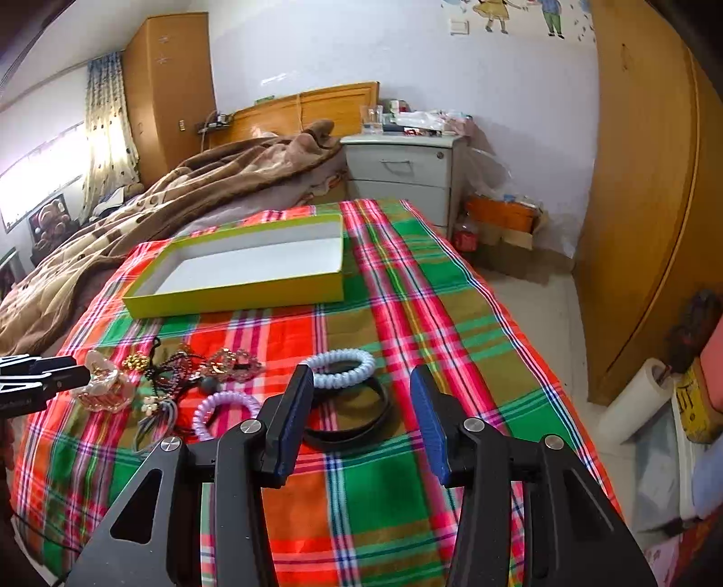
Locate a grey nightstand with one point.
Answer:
[401, 175]

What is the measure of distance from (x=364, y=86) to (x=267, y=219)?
110.7 centimetres

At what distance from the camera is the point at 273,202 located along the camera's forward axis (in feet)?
2.486

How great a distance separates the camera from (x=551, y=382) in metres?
0.172

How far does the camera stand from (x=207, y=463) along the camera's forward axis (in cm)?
6.2

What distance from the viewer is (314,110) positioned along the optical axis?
1.232 m

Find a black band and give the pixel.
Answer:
(361,428)

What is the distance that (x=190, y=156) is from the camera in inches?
63.81

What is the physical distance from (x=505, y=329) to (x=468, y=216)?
923mm

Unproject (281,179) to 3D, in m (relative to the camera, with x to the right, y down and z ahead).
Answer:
(-0.232, -0.370, 0.746)

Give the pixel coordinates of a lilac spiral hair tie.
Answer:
(224, 412)

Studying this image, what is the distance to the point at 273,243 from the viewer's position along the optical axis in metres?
0.377

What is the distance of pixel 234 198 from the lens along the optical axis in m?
0.673

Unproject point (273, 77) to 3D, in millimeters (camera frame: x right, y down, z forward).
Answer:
(-564, -1473, 1301)

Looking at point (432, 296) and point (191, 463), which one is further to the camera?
point (432, 296)

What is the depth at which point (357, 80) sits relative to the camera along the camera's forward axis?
1126mm

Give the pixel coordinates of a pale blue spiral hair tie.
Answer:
[341, 368]

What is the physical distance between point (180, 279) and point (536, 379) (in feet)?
1.398

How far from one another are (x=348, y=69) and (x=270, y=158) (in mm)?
711

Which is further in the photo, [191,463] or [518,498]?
[518,498]

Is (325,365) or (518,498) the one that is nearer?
(518,498)
